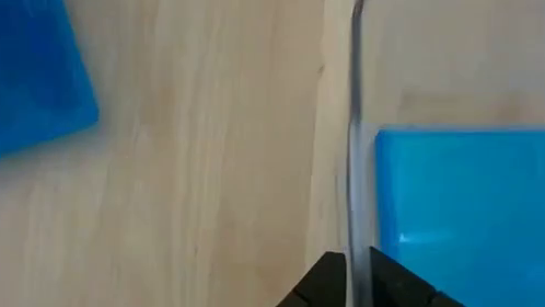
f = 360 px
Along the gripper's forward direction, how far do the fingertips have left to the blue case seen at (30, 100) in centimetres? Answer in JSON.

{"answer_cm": 9}

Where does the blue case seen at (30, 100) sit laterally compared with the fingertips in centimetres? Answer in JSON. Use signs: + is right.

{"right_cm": -16}

